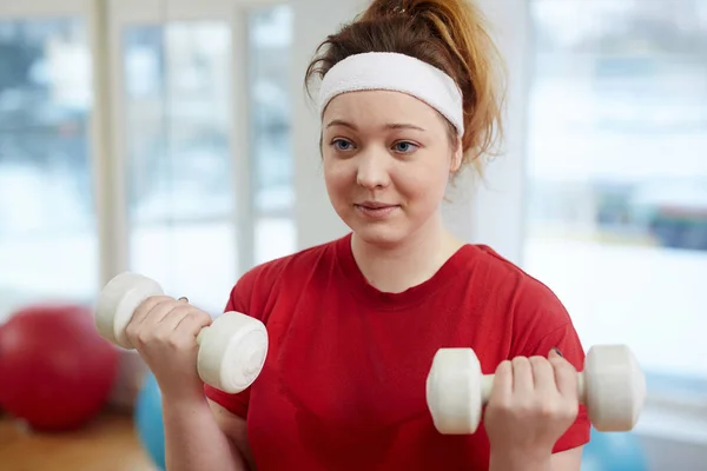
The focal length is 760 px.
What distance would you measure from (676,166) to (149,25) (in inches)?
87.6

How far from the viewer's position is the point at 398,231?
1.02 m

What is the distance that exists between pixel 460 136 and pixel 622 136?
63.0 inches

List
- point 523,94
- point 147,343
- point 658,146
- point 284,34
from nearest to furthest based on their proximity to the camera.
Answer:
point 147,343 → point 523,94 → point 658,146 → point 284,34

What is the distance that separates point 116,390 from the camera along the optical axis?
364 cm

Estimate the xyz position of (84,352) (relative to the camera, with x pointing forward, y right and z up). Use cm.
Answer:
(324, -114, -50)

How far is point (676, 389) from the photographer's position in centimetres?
250

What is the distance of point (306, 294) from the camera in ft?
3.71

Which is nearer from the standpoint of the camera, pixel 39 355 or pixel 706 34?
pixel 706 34

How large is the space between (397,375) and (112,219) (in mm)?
2781

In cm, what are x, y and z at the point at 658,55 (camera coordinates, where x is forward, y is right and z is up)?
(241, 96, 57)

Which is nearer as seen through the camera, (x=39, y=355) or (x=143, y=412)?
(x=143, y=412)

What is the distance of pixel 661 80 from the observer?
95.1 inches

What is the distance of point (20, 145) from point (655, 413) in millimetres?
3165

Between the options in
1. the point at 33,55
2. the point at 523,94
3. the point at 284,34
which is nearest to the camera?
the point at 523,94

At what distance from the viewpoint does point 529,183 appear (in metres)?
2.60

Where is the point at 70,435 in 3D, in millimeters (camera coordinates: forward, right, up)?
(3365, -1251, -882)

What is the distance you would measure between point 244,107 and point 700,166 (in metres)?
1.73

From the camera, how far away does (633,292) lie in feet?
8.34

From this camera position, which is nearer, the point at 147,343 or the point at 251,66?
the point at 147,343

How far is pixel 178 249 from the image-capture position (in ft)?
11.1

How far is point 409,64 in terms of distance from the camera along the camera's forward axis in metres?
1.02

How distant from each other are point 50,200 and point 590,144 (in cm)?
269
